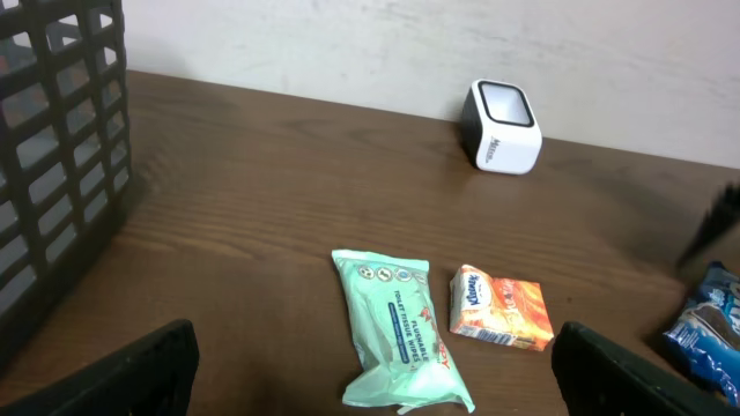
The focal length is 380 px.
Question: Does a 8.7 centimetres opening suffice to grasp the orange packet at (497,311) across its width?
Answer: yep

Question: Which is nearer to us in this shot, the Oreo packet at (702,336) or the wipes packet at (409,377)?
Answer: Between the wipes packet at (409,377) and the Oreo packet at (702,336), the nearer to the camera turns out to be the wipes packet.

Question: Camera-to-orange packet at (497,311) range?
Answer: Looking through the camera, the orange packet at (497,311) is about 27.9 centimetres away.

